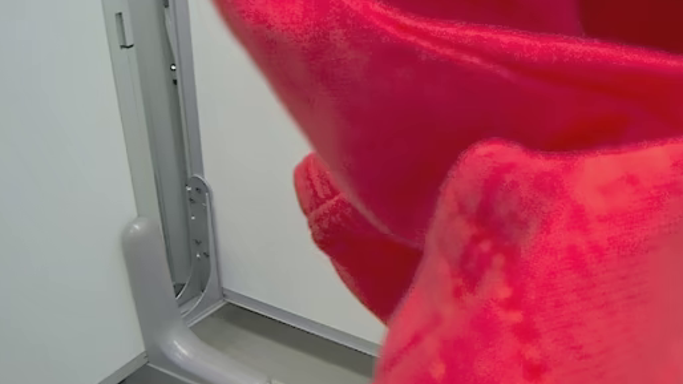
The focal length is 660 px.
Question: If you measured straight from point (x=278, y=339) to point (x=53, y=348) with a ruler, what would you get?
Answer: 30.7 centimetres

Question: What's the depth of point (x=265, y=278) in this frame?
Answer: 90.3 centimetres

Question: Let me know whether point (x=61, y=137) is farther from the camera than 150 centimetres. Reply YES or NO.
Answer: NO

